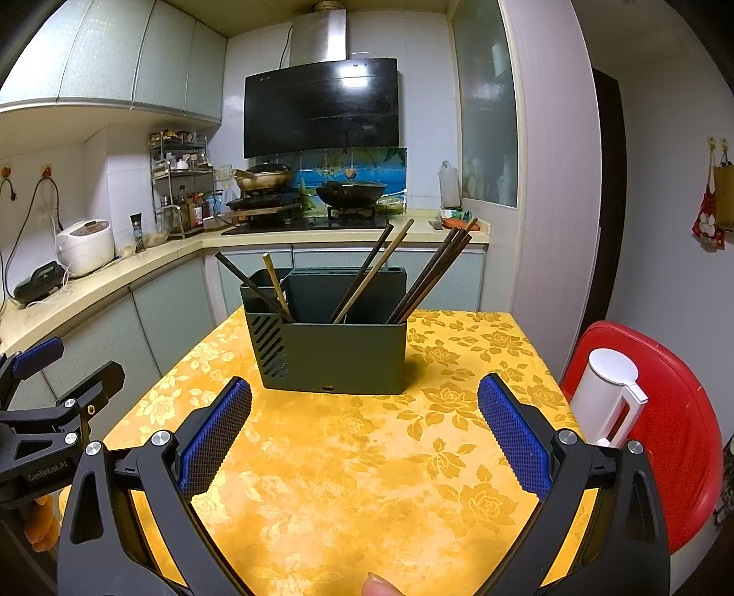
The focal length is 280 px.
I'm trying to tell which is farther from the camera, point (575, 312) or the yellow flowered tablecloth at pixel (367, 482).
Answer:
point (575, 312)
Compute the depth of the dark green utensil holder at pixel (335, 353) in camera coordinates. Answer in centimeters.
Answer:
~35.6 centimetres
Is point (416, 407) at less than 70 centimetres from the camera?
Answer:
yes
Need to know the nearer one: point (153, 422) or point (236, 485).
Answer:
point (236, 485)
Is point (265, 465) farther from the camera than point (169, 395)?
Answer:
no
